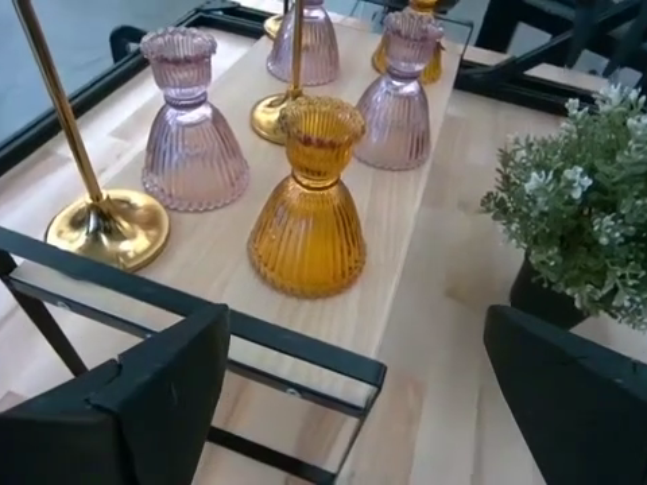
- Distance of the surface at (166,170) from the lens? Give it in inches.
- 10.5 inches
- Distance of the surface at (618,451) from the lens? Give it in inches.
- 2.6 inches
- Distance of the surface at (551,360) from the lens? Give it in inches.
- 3.2 inches
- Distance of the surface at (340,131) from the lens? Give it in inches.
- 7.7 inches
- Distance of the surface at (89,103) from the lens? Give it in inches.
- 22.7 inches
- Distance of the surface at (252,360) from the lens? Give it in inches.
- 8.2 inches
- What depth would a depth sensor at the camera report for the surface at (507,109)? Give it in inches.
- 28.8 inches
